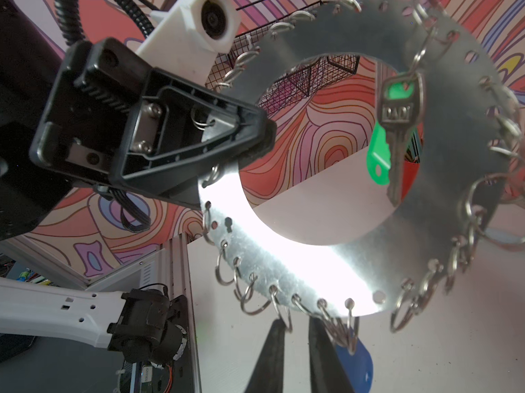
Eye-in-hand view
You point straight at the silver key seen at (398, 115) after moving 4.6 cm right and 7.5 cm up.
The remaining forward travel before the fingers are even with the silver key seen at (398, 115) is 3.9 cm.
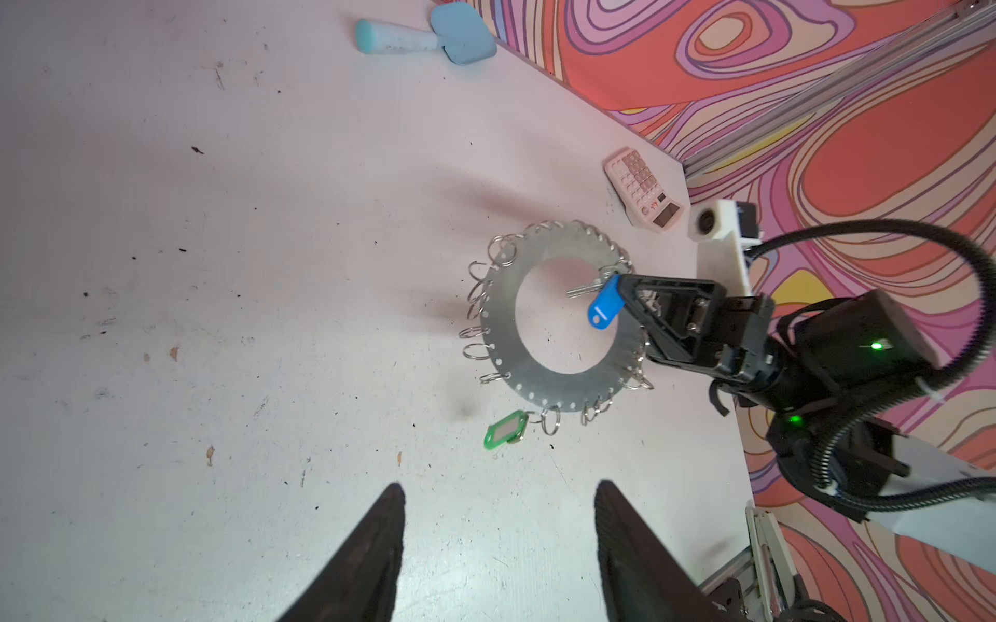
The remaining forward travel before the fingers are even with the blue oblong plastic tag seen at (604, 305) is 19.1 cm.
